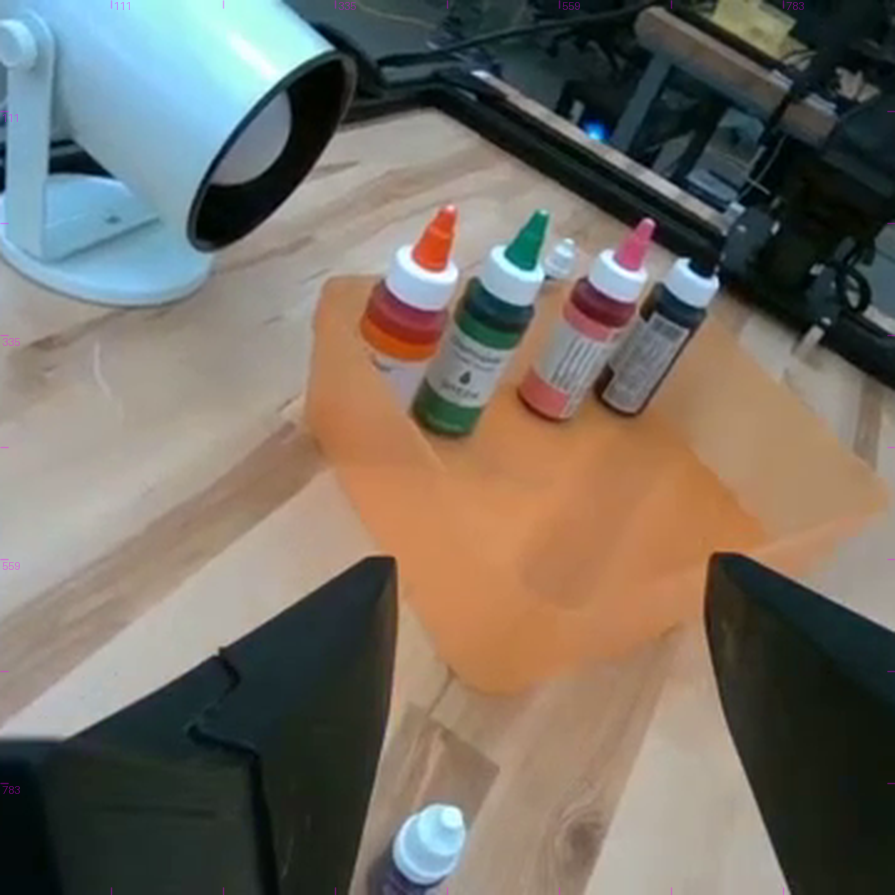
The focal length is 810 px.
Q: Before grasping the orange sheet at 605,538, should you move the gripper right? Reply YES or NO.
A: YES
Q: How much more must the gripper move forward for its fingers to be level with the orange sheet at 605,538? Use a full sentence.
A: The orange sheet at 605,538 lies ahead of the gripper tips, along the gripper axis, by 10.7 inches.
